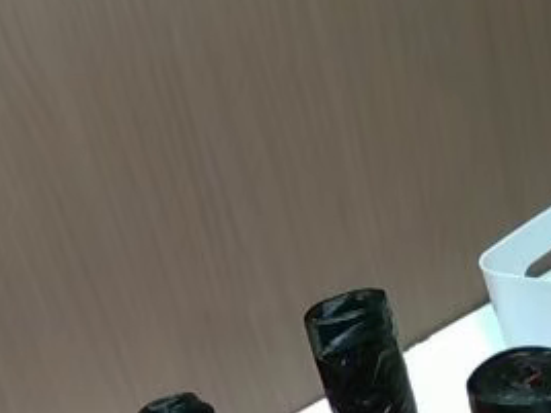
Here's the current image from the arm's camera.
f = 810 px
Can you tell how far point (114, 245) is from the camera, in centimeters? 56.4cm
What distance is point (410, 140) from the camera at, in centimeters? 68.8cm
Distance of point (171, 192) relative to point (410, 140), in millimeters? 218mm
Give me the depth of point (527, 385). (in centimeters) 32.6cm
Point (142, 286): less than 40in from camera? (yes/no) yes
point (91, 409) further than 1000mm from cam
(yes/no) no
